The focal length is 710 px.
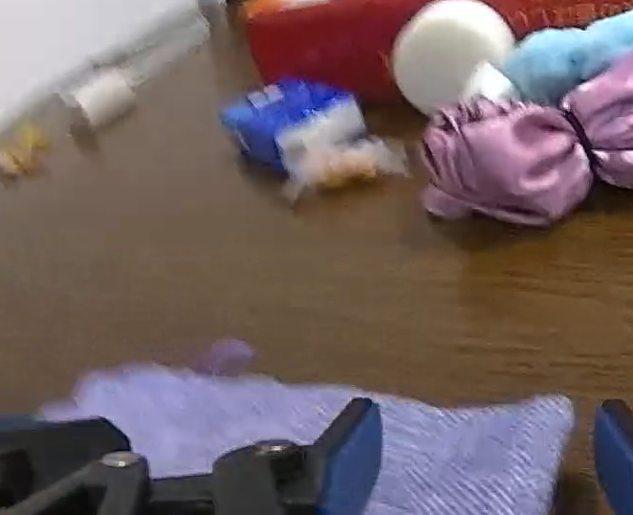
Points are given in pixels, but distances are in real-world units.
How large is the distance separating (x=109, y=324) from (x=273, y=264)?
0.080m

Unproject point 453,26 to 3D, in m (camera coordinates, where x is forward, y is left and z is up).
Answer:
(0.326, -0.063, 0.111)

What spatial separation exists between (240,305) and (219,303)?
1.1 cm

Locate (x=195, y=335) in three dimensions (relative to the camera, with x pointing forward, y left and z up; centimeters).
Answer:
(27.6, 4.8, -3.0)

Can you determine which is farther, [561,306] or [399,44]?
[399,44]

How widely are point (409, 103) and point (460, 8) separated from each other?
0.252 feet

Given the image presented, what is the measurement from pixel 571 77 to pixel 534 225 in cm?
6.6

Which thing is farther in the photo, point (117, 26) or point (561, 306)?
point (117, 26)

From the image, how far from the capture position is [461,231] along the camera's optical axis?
0.894 ft

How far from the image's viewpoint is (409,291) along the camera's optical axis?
25.2 cm

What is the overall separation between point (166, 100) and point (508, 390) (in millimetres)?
453

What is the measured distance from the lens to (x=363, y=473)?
12.1cm

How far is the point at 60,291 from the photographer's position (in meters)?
0.351

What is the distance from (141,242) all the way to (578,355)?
23.9 centimetres

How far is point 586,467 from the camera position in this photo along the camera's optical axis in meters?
0.163

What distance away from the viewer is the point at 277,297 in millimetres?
279

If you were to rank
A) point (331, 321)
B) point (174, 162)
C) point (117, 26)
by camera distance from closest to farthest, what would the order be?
point (331, 321) → point (174, 162) → point (117, 26)

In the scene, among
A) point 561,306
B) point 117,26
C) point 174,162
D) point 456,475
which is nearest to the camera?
point 456,475

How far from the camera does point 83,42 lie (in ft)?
2.824

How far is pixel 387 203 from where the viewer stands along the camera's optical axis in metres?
0.311

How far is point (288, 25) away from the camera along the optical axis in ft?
1.311

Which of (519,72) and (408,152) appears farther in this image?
(408,152)

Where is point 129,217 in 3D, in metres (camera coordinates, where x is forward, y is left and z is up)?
(0.398, 0.108, 0.022)
